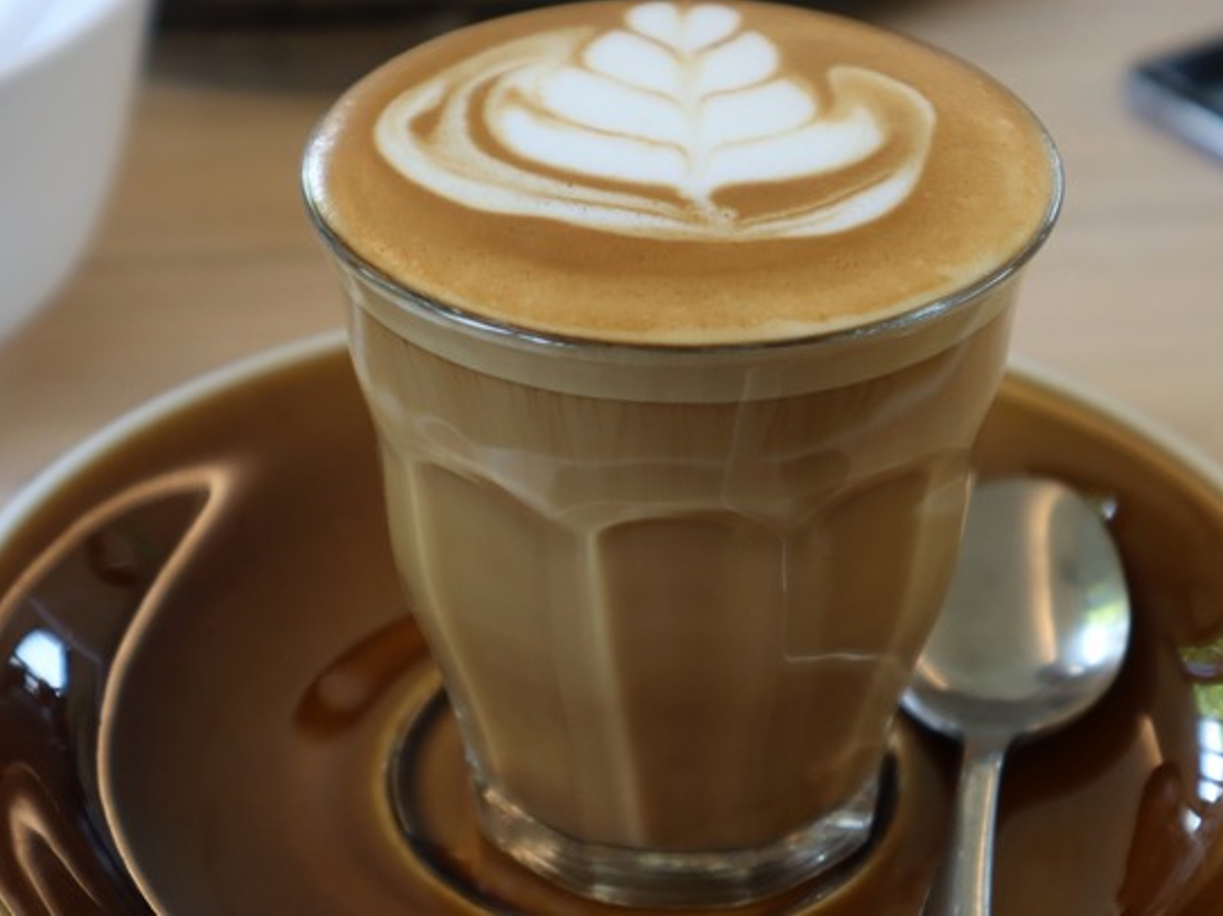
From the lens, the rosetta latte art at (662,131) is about twelve inches away.
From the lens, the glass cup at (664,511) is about eleven inches away.
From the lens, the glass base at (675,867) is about thirteen inches away.
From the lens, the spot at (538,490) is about eleven inches away.
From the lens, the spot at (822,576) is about twelve inches away.
